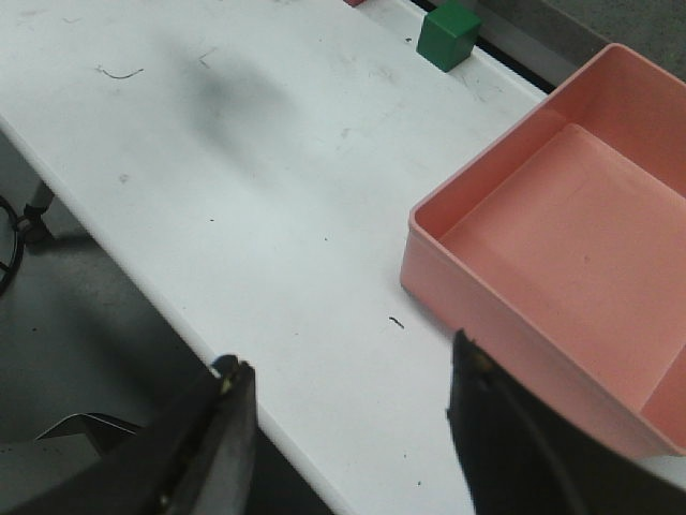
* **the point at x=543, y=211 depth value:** 52.6 centimeters
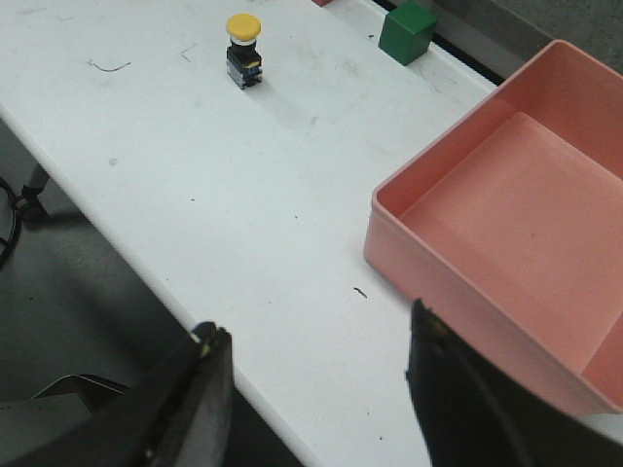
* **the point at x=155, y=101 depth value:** 54.9 centimeters
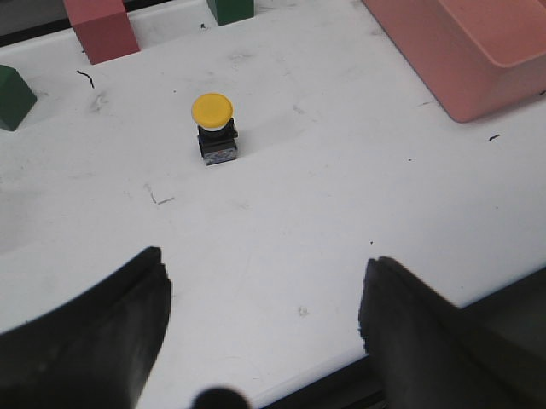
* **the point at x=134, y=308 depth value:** 9.0 centimeters
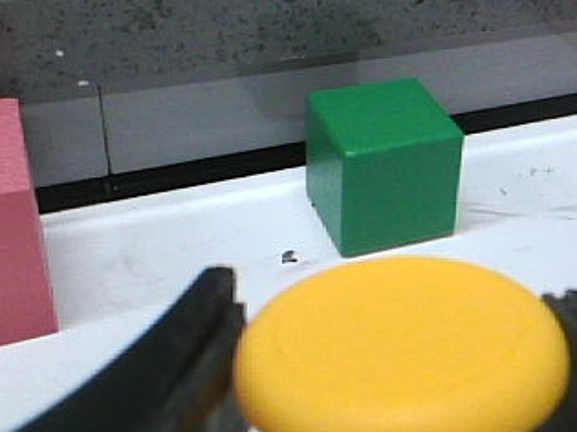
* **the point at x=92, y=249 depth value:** 35.9 centimeters
